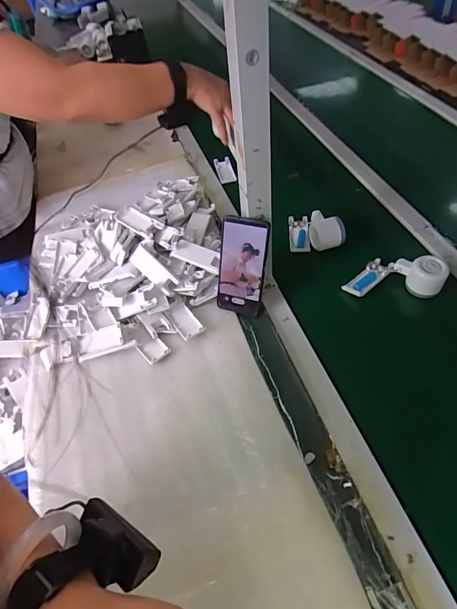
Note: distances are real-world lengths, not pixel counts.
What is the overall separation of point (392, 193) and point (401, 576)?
70.5 cm

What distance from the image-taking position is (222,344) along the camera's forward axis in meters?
0.621

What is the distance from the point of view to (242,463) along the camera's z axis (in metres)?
0.495

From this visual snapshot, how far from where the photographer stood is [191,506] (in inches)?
18.62

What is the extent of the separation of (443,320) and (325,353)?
22.7cm

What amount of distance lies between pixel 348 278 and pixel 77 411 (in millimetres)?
513

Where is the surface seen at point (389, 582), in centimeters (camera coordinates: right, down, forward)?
(17.8, 30.8, 41.5)

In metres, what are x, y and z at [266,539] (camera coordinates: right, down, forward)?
(0.045, 0.281, 0.448)

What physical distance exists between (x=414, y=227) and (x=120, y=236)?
1.965ft

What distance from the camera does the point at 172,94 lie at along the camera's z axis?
0.634m

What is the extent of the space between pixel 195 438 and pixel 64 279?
37.8 cm

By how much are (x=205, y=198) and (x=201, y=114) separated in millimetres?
211

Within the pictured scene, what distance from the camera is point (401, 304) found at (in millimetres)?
699

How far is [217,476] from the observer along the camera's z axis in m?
0.490

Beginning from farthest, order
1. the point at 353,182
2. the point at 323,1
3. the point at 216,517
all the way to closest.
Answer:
1. the point at 323,1
2. the point at 353,182
3. the point at 216,517

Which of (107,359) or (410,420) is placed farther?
(410,420)

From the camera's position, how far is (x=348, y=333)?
0.748 metres

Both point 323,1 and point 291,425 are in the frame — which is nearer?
point 291,425

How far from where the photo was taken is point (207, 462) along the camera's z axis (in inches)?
19.69

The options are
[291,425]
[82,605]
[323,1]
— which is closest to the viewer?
[82,605]

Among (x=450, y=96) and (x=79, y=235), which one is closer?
(x=79, y=235)

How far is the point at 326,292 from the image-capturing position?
71.0 centimetres

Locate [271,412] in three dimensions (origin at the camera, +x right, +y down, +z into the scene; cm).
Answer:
(6.2, 15.4, 53.2)
